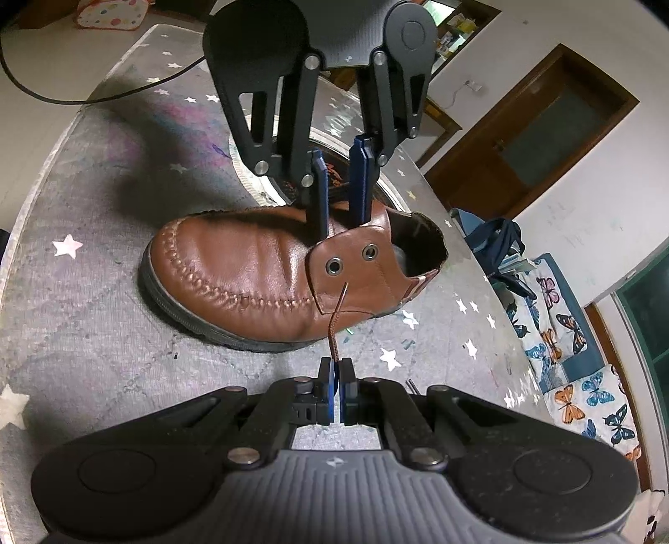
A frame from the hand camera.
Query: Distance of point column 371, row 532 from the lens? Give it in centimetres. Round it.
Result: 4
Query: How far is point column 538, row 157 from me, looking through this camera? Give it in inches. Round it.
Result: 75
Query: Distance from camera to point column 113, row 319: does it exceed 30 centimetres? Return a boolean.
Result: false
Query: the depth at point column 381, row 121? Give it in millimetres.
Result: 149
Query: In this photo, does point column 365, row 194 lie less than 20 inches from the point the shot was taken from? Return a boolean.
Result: true
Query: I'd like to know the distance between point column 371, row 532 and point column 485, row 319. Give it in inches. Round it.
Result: 19
